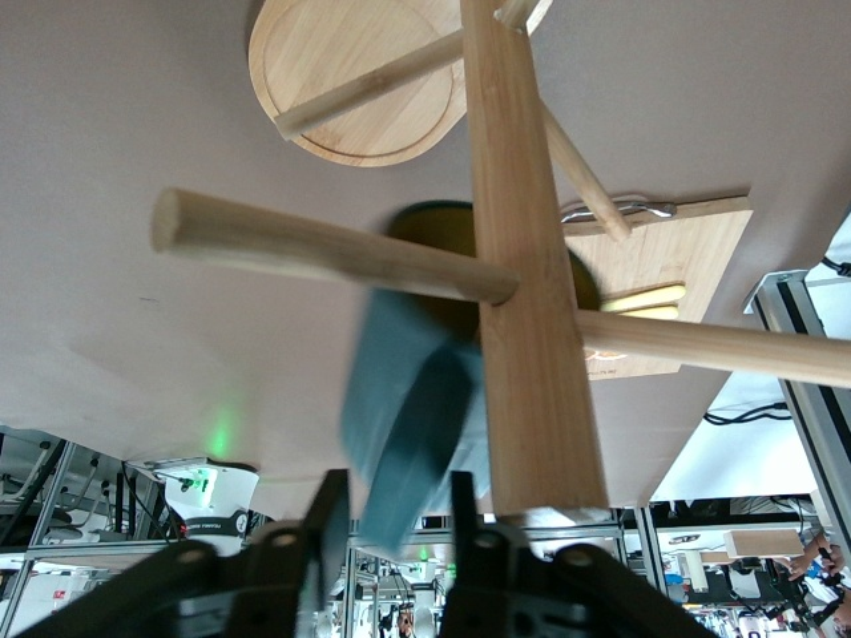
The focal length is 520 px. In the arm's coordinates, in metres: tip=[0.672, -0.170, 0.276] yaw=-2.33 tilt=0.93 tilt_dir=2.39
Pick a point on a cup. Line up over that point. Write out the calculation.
Cup: pixel (406, 423)
Going straight down, the gripper lands at: (397, 510)
Offset right in the picture ≈ 0.005 m
Offset up in the picture ≈ 0.028 m
Picture right, in the arm's axes = (cos(yaw), sin(yaw)) = (cos(-2.33), sin(-2.33)) = (-0.688, -0.725)
Picture up, in the arm's axes = (-sin(yaw), cos(yaw)) = (0.725, -0.688)
Move = offset right · picture right + offset up · picture up = 0.005 · (-0.688, -0.725) + 0.028 · (0.725, -0.688) = (0.017, -0.023) m
Goal = tip + move = (0.672, -0.170) + (0.017, -0.023) = (0.689, -0.193) m
Length of the move = √(0.017² + (-0.023)²) = 0.029 m
Lined up already (within 0.02 m)? 0.029 ≥ 0.02, so no
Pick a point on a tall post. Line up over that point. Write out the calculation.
Tall post: pixel (523, 266)
Going straight down, the gripper lands at: (397, 510)
Offset right in the picture ≈ 0.035 m
Offset up in the picture ≈ 0.073 m
Picture right, in the arm's axes = (cos(yaw), sin(yaw)) = (cos(-2.33), sin(-2.33)) = (-0.688, -0.725)
Picture up, in the arm's axes = (-sin(yaw), cos(yaw)) = (0.725, -0.688)
Move = offset right · picture right + offset up · picture up = 0.035 · (-0.688, -0.725) + 0.073 · (0.725, -0.688) = (0.029, -0.076) m
Goal = tip + move = (0.672, -0.170) + (0.029, -0.076) = (0.701, -0.246) m
Length of the move = √(0.029² + (-0.076)²) = 0.081 m
Lined up already (within 0.02 m)? 0.081 ≥ 0.02, so no
